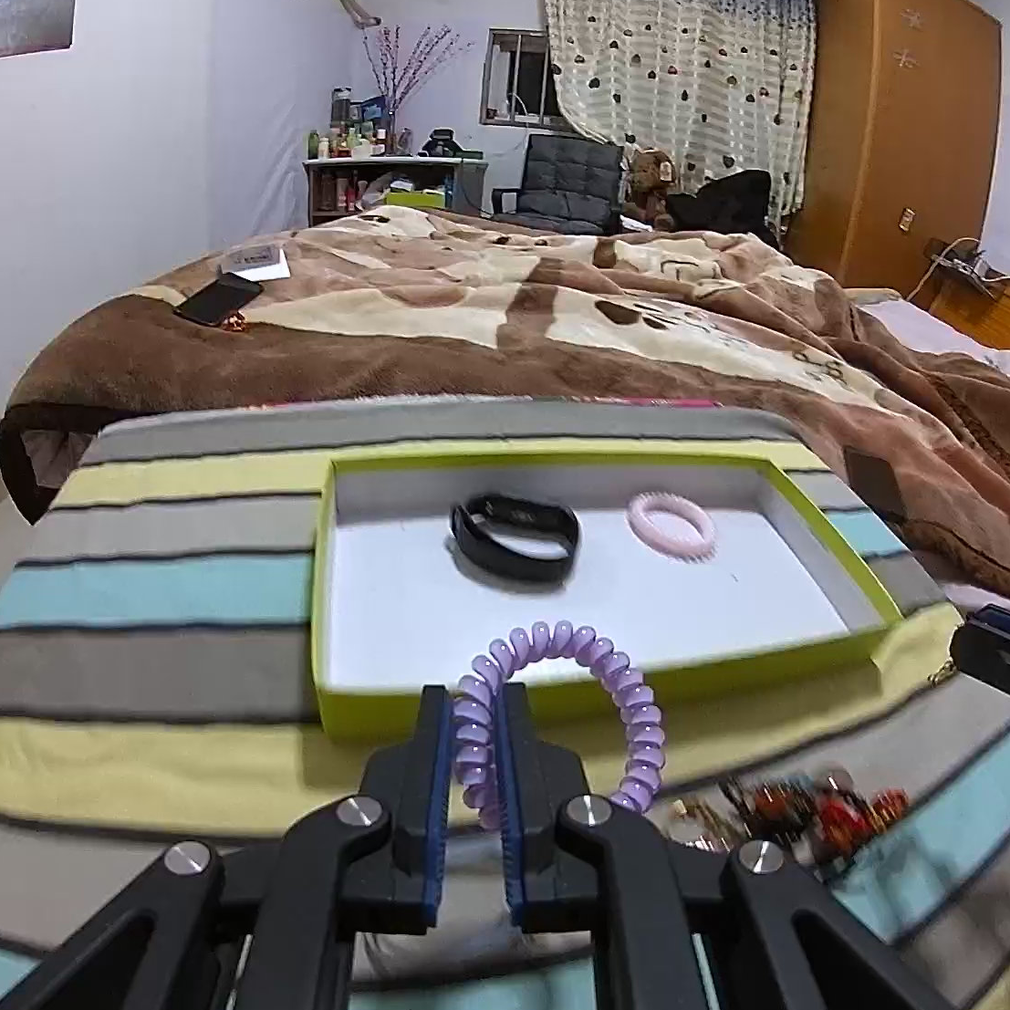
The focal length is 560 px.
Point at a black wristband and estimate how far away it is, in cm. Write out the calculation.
Pixel: (475, 519)
Endpoints: (450, 527), (576, 550)
Size in pixels = √((576 − 450)² + (550 − 527)²) = 128 px
Actual size ≈ 6.7 cm
Distance from the camera = focal length × actual size / size in pixels = 560 × 6.7 / 128 = 29.3 cm
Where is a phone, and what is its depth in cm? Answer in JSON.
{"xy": [212, 306], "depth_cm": 71.2}
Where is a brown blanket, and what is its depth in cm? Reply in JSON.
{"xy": [394, 301], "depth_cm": 78.4}
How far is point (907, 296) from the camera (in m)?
1.356
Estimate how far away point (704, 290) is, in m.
0.985
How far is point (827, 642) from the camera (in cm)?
21.3
